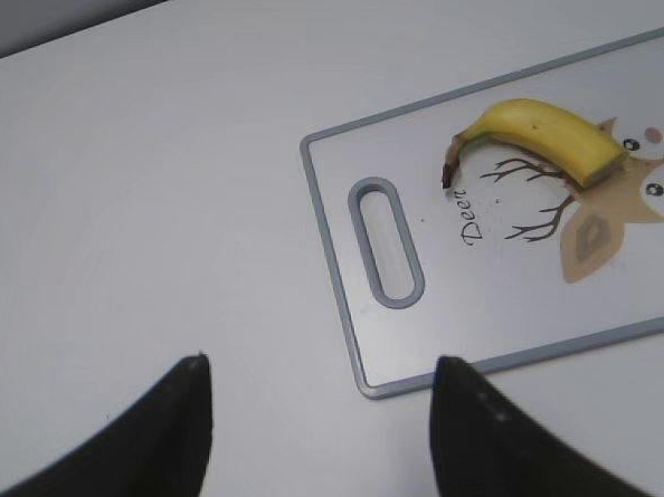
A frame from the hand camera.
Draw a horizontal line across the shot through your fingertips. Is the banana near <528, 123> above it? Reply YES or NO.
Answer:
YES
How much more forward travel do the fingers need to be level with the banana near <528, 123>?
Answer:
approx. 0.308 meters
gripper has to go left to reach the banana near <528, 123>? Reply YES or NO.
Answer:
NO
